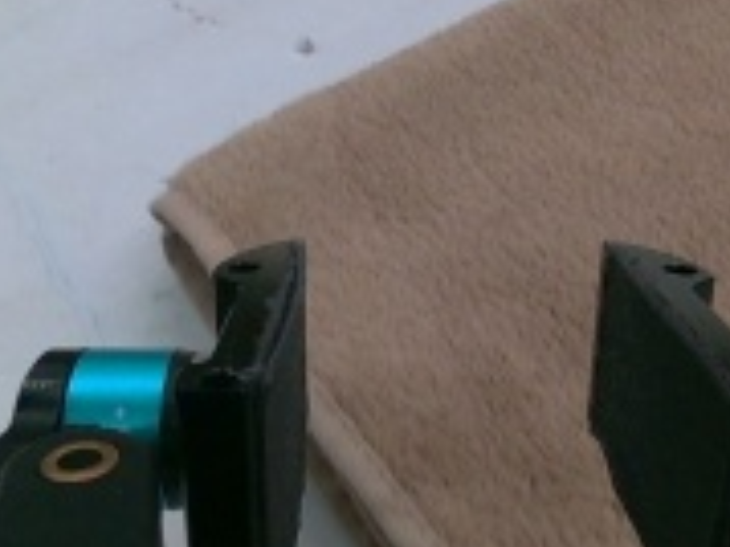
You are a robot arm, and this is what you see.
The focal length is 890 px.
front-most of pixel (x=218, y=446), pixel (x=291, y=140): pixel (x=218, y=446)
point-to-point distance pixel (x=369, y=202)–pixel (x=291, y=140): 0.9 in
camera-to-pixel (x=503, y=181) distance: 7.6 in
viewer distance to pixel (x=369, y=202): 7.5 in
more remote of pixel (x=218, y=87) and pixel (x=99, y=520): pixel (x=218, y=87)
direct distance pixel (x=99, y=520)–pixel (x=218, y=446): 0.6 in
